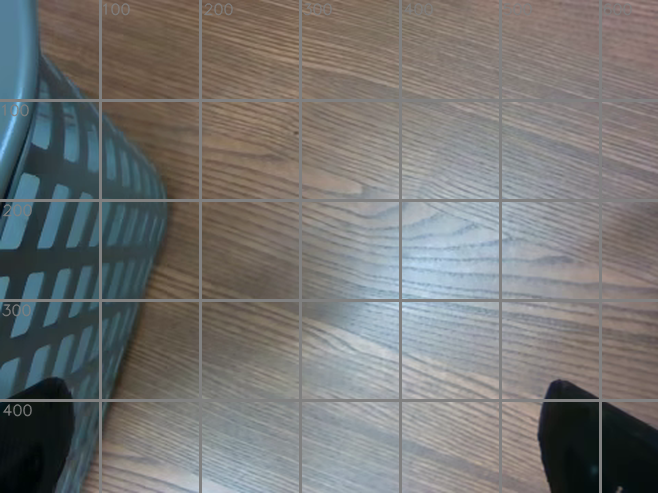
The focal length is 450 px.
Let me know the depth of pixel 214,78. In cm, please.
39 cm.
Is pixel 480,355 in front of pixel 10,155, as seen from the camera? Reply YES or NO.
NO.
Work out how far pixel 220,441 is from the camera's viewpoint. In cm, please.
38 cm.
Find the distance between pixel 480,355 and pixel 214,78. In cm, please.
33 cm.
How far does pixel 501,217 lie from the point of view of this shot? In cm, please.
39 cm.
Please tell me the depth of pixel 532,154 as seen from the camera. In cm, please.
39 cm.
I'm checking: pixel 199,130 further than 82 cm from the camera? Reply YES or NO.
NO.
